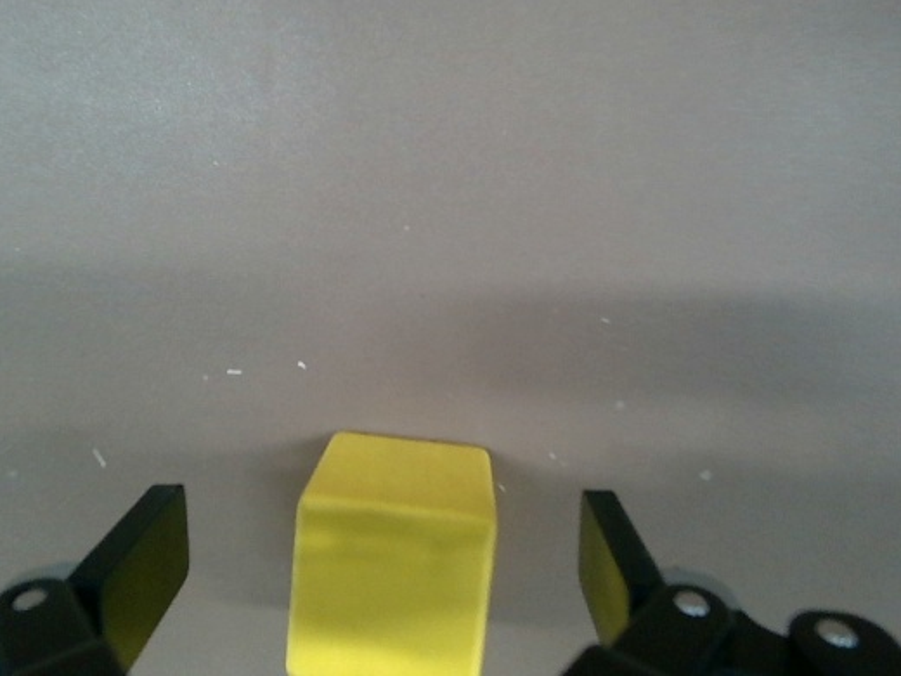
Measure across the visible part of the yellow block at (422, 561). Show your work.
True span ≈ 4.8 cm
Edge pixels: (294, 552), (493, 566)
Span in pixels = √((493 - 294)² + (566 - 552)²) = 199 px
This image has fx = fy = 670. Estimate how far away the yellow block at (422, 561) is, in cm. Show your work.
Distance = focal length · true span / span in pixels = 670 · 4.8 / 199 = 16.2 cm
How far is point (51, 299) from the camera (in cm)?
20.9
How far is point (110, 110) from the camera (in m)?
0.202
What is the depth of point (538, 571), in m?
0.211
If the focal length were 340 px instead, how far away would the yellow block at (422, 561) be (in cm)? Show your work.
Distance = focal length · true span / span in pixels = 340 · 4.8 / 199 = 8.2 cm
